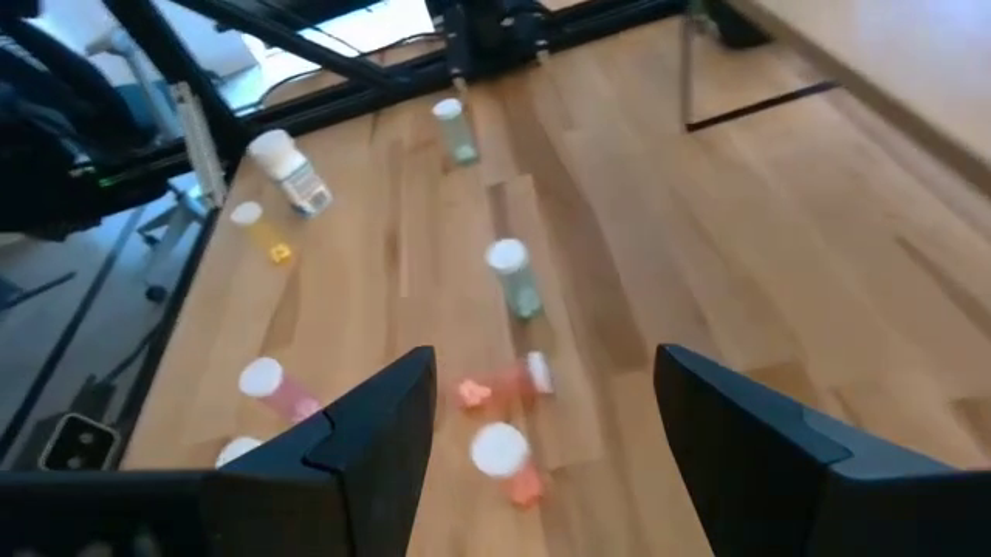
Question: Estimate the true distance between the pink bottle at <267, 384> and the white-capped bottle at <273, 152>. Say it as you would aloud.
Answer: twenty-six centimetres

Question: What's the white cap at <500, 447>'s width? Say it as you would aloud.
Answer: three centimetres

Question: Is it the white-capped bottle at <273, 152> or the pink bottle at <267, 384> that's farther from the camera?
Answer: the white-capped bottle

